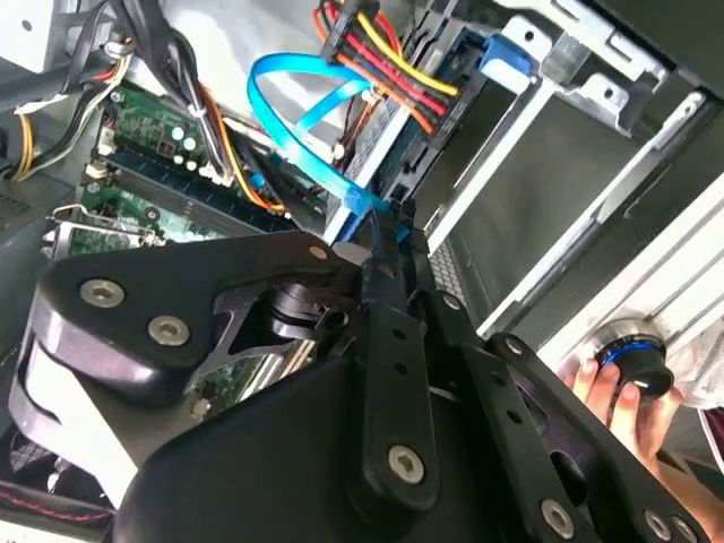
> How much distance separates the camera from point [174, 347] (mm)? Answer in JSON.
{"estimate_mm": 67}
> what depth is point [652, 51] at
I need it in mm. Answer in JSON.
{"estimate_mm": 138}
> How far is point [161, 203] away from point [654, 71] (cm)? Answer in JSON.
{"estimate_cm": 29.7}
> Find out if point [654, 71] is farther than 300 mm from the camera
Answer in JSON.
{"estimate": false}
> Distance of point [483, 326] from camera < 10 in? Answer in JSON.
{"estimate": true}
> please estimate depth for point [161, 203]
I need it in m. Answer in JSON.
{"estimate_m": 0.321}
